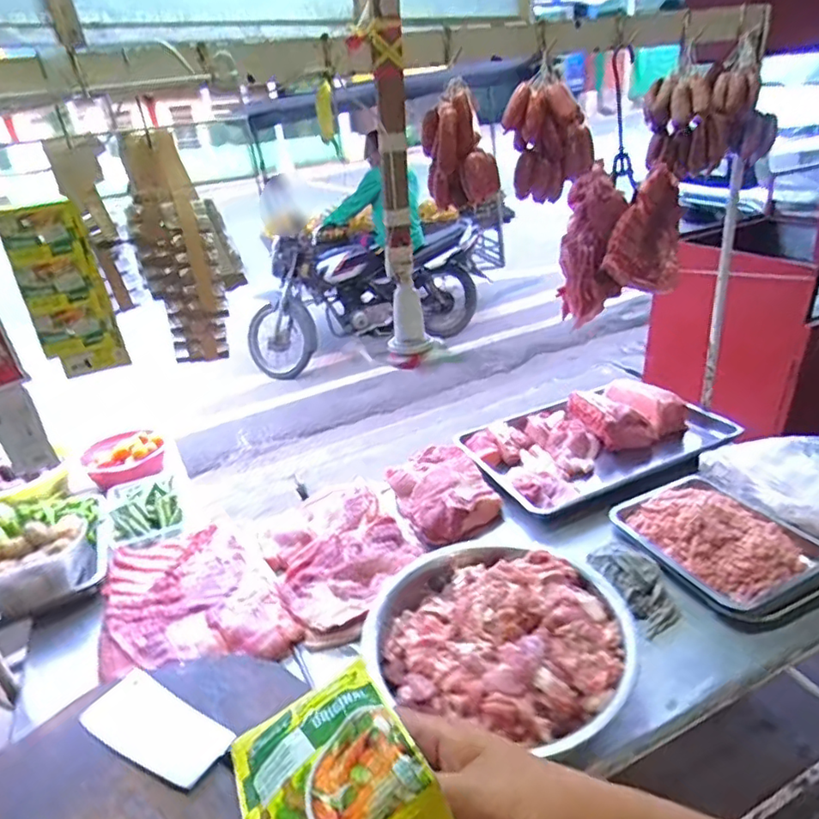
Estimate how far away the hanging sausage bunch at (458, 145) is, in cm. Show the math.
Edge pixels: (448, 85), (490, 199)
Physical span ≈ 19.3 cm
Span in the image = √((490 − 448)² + (199 − 85)²) = 121 px
Focal length ≈ 580 px
Depth = focal length × physical span ÷ span in the image = 580 × 19.3 ÷ 121 = 92.5 cm
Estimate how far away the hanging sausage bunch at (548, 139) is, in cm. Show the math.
Edge pixels: (546, 74), (546, 202)
Physical span ≈ 21.7 cm
Span in the image = 202 − 74 = 128 px
Depth = focal length × physical span ÷ span in the image = 580 × 21.7 ÷ 128 = 98.3 cm
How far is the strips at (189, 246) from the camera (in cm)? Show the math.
Edge pixels: (135, 131), (228, 357)
Physical span ≈ 36.3 cm
Span in the image = √((228 − 135)² + (357 − 131)²) = 244 px
Depth = focal length × physical span ÷ span in the image = 580 × 36.3 ÷ 244 = 86.3 cm
